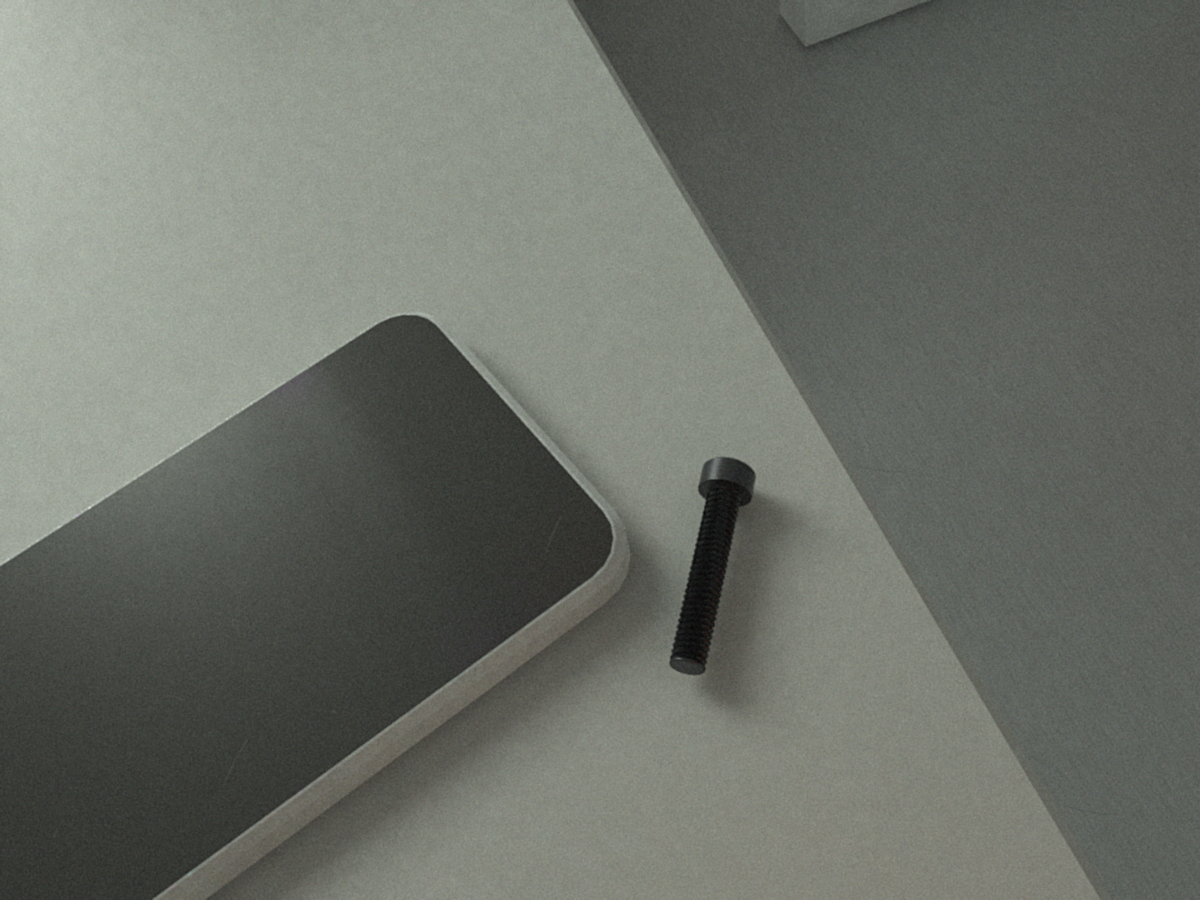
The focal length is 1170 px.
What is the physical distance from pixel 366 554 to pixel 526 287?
68mm

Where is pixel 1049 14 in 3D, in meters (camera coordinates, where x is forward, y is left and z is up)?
(1.621, -0.621, 0.602)

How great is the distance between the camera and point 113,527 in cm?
21.1

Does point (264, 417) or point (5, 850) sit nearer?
point (5, 850)

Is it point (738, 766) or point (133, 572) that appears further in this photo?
point (133, 572)

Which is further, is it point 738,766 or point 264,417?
point 264,417

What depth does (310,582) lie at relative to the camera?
0.650 ft

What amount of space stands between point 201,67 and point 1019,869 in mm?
258

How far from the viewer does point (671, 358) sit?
22.2cm

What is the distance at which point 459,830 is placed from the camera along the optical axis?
0.18 meters

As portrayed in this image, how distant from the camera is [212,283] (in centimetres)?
25.3

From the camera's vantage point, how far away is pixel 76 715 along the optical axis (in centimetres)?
19.1

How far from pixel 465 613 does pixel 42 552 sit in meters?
0.08

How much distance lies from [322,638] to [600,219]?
0.346 feet

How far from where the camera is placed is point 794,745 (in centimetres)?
17.9

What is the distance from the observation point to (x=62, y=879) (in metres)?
0.18

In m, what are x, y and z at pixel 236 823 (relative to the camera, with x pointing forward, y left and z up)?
(0.177, 0.055, -0.056)

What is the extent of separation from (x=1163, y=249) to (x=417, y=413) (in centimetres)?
137.0

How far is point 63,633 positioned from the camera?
200 millimetres

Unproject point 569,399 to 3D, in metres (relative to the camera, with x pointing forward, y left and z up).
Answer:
(0.221, 0.006, 0.010)

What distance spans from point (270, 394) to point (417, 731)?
0.07 meters
